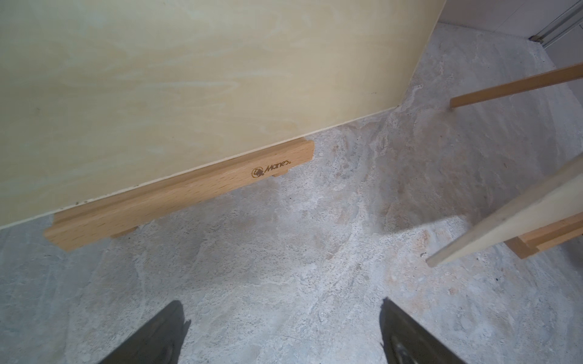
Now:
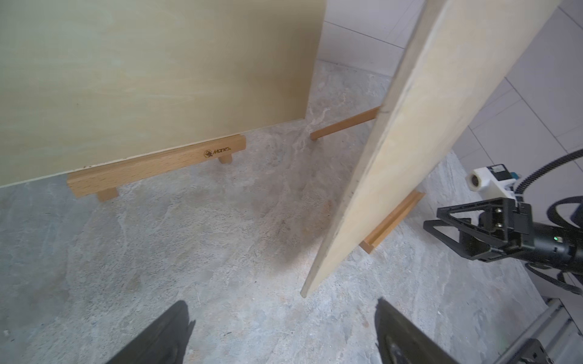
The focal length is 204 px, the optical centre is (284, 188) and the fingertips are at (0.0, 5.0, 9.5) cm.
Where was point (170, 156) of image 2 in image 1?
[202, 182]
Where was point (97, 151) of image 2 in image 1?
[93, 180]
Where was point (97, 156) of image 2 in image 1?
[94, 189]
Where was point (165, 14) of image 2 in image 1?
out of view
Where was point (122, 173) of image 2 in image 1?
[129, 213]
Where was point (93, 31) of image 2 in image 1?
out of view
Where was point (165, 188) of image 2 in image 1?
[198, 216]
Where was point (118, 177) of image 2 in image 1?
[125, 219]
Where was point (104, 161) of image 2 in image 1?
[106, 193]
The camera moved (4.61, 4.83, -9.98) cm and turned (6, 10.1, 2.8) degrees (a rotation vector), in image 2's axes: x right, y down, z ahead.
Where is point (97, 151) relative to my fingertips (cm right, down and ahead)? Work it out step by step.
Same point in image 1: (93, 180)
Lens distortion: small
Without the rotation = (93, 180) rotated by (-6, -10.1, -2.8) degrees = (10, 214)
Parallax in x = 10 - 97 = -87 px
Pixels from centre = 10 - 284 = -274 px
Depth = (focal length × move right - pixels from centre × move ahead) / parallax = (204 × 4.61 - (-274) × (-9.98)) / (-87) = (940.44 - 2734.52) / (-87) = -1794.08 / (-87) = 20.6 cm
Right of the camera = (x - centre x) × depth / focal length = (97 - 284) × 20.6 / 204 = -18.9 cm
Down from the camera = (y - centre y) × depth / focal length = (151 - 188) × 20.6 / 204 = -3.7 cm
Offset = (right, down, depth) - fingertips = (-18.9, -3.7, 20.6) - (0.0, 5.0, 9.5) = (-18.9, -8.7, 11.1) cm
If I closed now, would that point be between the fingertips? no
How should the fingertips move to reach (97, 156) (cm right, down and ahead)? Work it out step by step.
Same point in image 1: (94, 189)
Lens distortion: small
Without the rotation = (94, 189) rotated by (-6, -10.1, -2.8) degrees = (11, 226)
Parallax in x = 11 - 97 = -86 px
Pixels from centre = 11 - 284 = -273 px
Depth = (focal length × move right - pixels from centre × move ahead) / parallax = (204 × 4.61 - (-273) × (-9.98)) / (-86) = (940.44 - 2724.54) / (-86) = -1784.1 / (-86) = 20.7 cm
Right of the camera = (x - centre x) × depth / focal length = (97 - 284) × 20.7 / 204 = -19.0 cm
Down from the camera = (y - centre y) × depth / focal length = (156 - 188) × 20.7 / 204 = -3.2 cm
Offset = (right, down, depth) - fingertips = (-19.0, -3.2, 20.7) - (0.0, 5.0, 9.5) = (-19.0, -8.2, 11.2) cm
If I closed now, would that point be between the fingertips? no
